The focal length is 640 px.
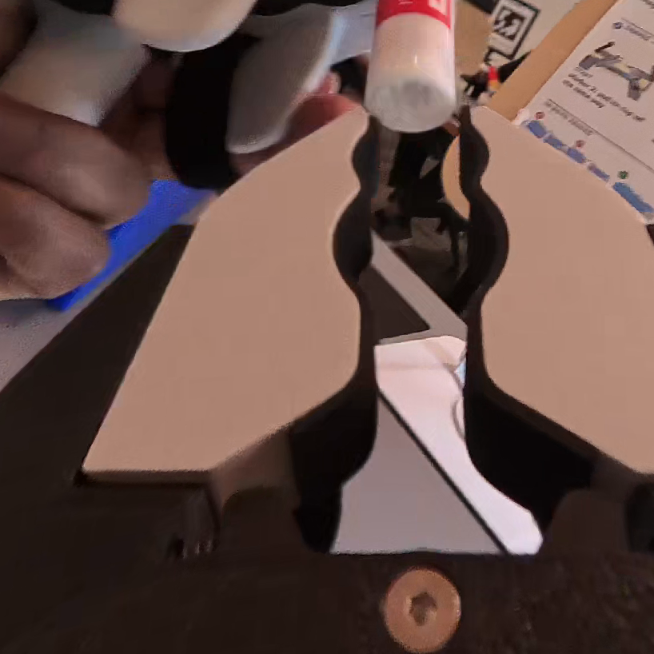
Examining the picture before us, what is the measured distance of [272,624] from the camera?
0.06 m

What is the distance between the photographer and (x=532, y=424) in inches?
2.75

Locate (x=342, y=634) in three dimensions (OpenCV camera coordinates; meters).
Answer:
(0.002, 0.022, 0.056)

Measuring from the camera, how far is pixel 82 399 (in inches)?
3.11

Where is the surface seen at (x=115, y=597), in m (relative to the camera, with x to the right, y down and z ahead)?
(-0.015, 0.019, 0.061)

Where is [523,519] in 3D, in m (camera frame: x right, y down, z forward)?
(0.144, 0.127, 0.487)

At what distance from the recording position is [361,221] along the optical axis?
10.3 centimetres

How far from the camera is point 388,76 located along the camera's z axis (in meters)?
0.12

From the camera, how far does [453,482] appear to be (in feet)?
1.59

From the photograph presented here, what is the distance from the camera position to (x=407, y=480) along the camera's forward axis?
0.47m

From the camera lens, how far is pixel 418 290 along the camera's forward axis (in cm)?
70.4

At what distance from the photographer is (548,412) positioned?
0.230 ft
